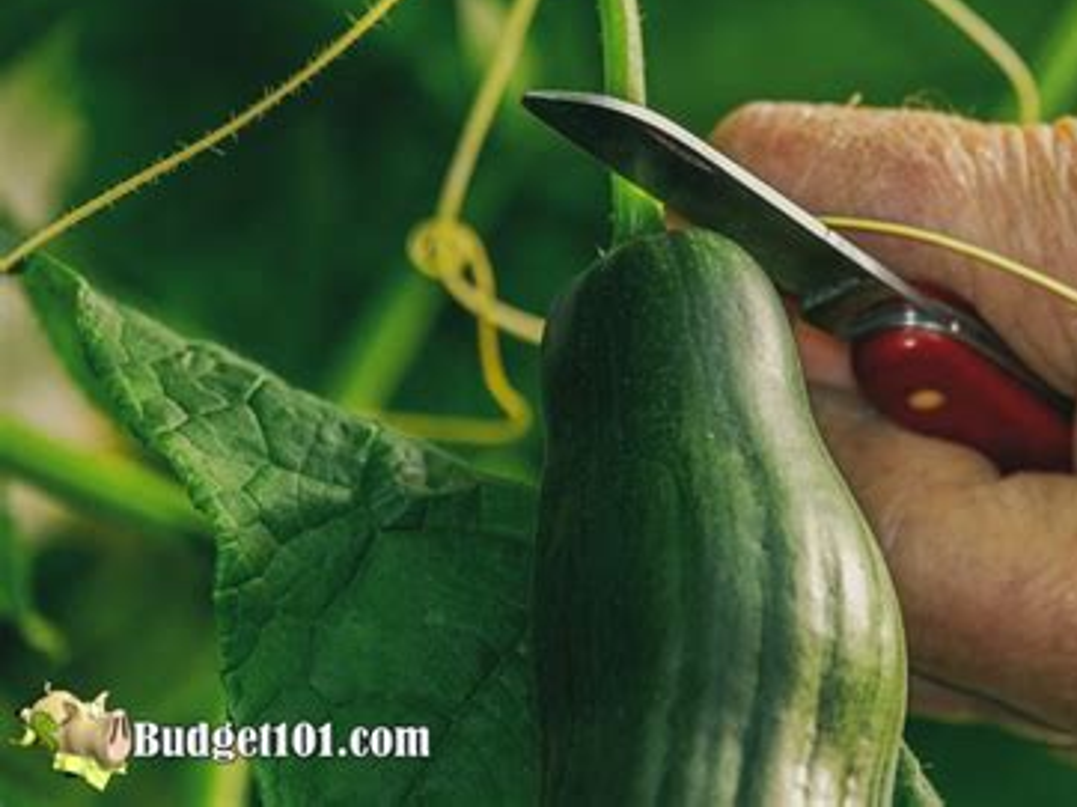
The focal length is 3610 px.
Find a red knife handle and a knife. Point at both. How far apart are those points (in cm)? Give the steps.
Red knife handle: at (959, 397), depth ~ 55.9 cm
Knife: at (834, 290), depth ~ 54.3 cm
Gap in the image plane ~ 2.6 cm
Depth gap = 55.9 - 54.3 = 1.6 cm
Distance = sqrt(gap in the image plane**2 + depth gap**2) = sqrt(2.6**2 + 1.6**2) = 3.1 cm
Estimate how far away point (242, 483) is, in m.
0.513
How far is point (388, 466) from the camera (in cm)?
53.1
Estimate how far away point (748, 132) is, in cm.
55.9
